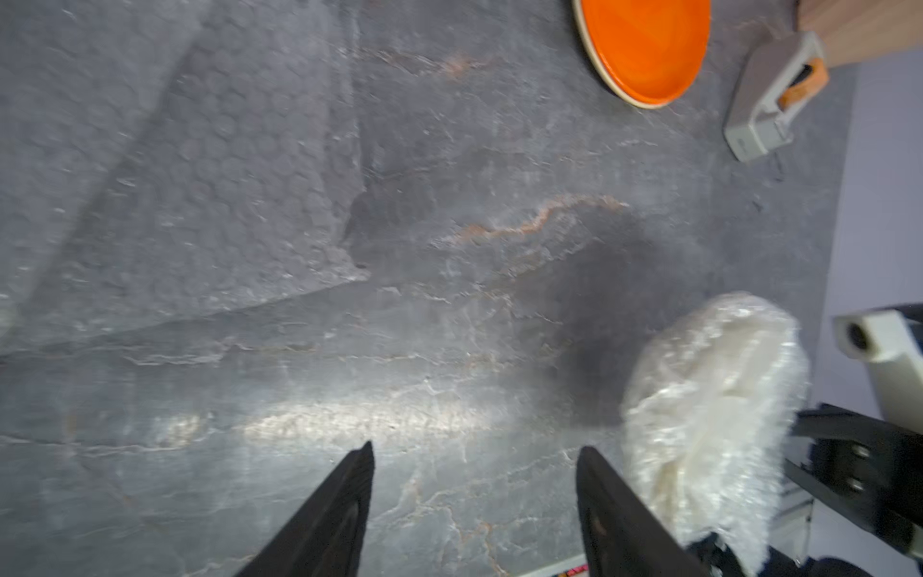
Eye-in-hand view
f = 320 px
For the orange plate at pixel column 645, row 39, what's the left/right correction for the gripper?
a: 16.0 centimetres to the left b: 16.0 centimetres to the right
b
How far ahead, along the approach direction, is the orange plate from the gripper fingers?
a: 6.0 centimetres b: 27.8 centimetres c: 12.9 centimetres
b
How far is the bubble wrap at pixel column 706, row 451 from the end effector fingertips?
a: 1.8 centimetres b: 8.4 centimetres c: 18.3 centimetres d: 3.9 centimetres
c
In its own camera frame, must the tool tip rise or drop to point straight at the orange plate?
a: up b: down
a
